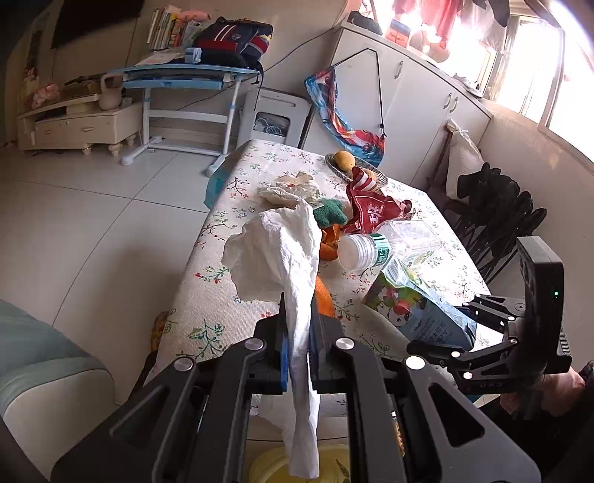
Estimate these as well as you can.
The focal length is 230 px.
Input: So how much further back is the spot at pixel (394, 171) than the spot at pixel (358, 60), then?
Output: ~465 millimetres
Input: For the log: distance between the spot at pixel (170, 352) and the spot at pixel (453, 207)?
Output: ~1497 millimetres
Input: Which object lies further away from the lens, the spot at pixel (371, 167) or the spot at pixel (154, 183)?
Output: the spot at pixel (154, 183)
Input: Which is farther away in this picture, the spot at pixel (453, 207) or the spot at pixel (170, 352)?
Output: the spot at pixel (453, 207)
